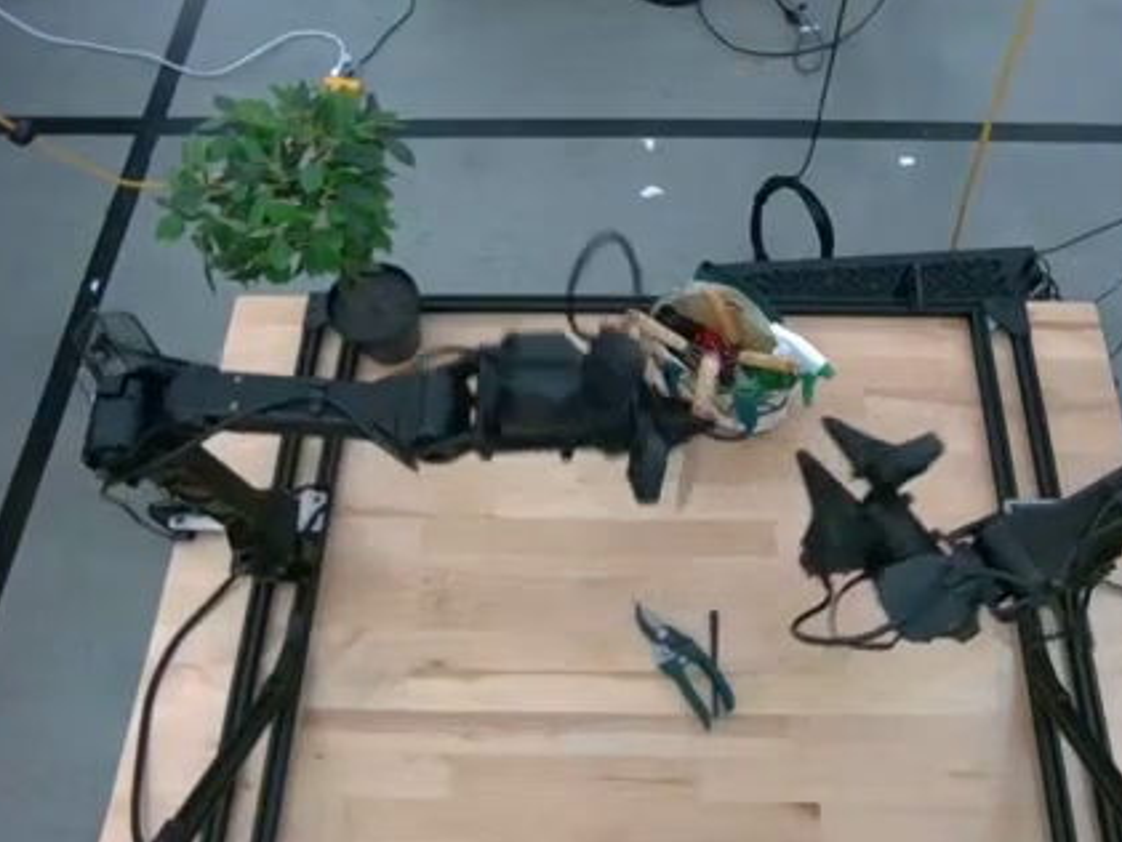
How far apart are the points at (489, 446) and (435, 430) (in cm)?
5.6
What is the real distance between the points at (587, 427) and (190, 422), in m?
0.308
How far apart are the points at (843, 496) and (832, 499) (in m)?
0.014
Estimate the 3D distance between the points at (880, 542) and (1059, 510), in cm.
14.2
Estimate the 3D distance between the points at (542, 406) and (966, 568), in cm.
33.9
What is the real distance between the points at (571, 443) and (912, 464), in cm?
28.3
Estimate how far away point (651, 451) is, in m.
0.688
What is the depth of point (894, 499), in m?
0.730
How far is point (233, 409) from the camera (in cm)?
65.5
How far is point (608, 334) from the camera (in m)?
0.720
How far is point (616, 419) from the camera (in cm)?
72.9
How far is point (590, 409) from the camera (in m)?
0.719
